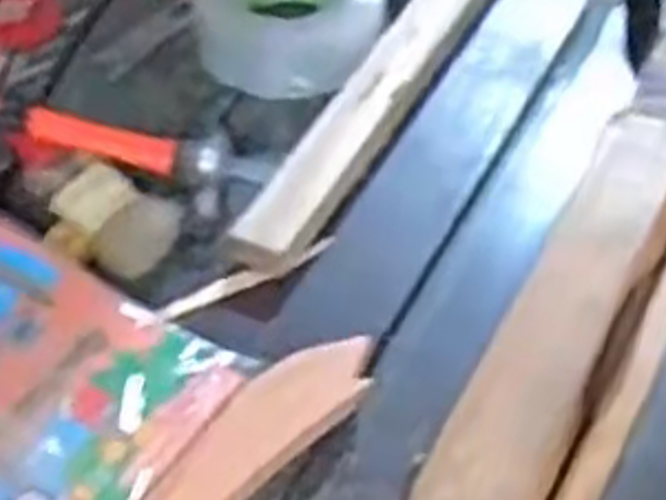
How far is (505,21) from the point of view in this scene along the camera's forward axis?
0.967 m

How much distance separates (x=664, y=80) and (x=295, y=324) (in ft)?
0.969

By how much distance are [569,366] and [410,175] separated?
200 mm

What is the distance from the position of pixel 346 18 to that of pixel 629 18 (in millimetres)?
211

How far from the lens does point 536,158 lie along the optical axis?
2.864ft

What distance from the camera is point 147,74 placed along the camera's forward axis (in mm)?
937

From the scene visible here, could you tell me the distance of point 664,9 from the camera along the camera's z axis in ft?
3.129

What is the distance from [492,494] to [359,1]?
1.314ft

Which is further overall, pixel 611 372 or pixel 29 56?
pixel 29 56

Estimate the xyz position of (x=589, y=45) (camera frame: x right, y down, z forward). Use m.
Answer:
(0.181, -0.144, 0.948)

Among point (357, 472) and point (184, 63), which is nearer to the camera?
point (357, 472)

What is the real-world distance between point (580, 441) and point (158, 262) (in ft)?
0.890

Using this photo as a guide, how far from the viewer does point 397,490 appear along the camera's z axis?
2.331 ft

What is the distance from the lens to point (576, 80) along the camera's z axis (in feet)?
3.025

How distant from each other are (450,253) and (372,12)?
0.634 feet

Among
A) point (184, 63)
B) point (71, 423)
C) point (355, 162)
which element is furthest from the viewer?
point (184, 63)

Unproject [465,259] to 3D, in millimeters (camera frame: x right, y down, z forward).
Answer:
(82, 6, 818)

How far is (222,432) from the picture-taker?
2.343 feet

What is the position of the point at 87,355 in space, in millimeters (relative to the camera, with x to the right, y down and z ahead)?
(-138, 59, 743)

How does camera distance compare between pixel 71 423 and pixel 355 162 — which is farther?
pixel 355 162

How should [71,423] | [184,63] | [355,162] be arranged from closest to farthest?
[71,423]
[355,162]
[184,63]

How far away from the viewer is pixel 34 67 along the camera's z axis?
0.926 m

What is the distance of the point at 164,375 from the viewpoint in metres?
0.725
